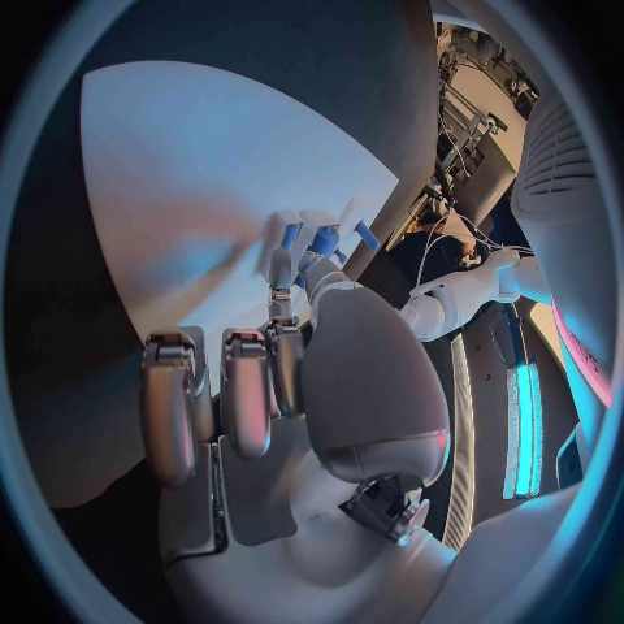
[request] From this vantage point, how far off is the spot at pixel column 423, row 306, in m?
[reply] The spot at pixel column 423, row 306 sits about 0.349 m away.
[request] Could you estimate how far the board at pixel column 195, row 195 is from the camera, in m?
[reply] Around 0.068 m.
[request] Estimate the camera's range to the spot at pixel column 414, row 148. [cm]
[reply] It's roughly 21.7 cm from the lens.
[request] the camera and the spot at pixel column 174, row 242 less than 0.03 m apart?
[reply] No.
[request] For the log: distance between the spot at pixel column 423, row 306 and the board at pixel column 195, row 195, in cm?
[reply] 42.5 cm
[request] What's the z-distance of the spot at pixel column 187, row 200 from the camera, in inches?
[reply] Maybe 2.6 in.
